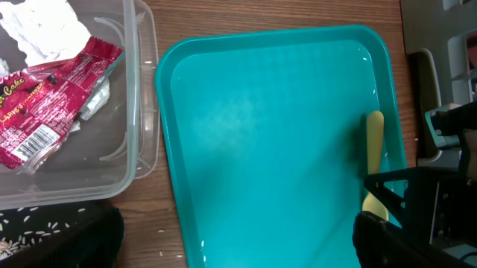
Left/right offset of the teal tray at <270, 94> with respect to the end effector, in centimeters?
3.9 centimeters to the right, roughly.
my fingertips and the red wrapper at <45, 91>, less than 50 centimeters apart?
Yes.
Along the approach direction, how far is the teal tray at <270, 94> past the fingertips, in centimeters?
Approx. 21.5 centimeters.
